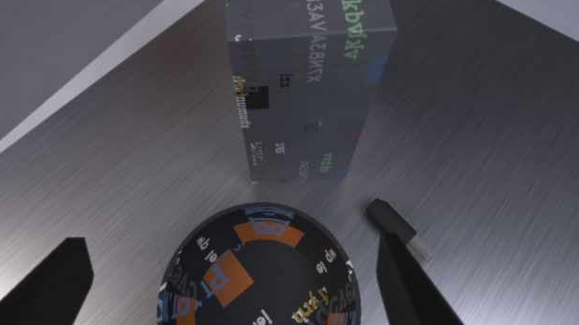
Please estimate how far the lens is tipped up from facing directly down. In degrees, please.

24

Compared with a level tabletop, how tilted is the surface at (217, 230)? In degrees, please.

76

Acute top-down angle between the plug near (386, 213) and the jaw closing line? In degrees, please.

51

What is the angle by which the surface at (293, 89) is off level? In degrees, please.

90

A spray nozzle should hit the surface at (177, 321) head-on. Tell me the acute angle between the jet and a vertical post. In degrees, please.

71

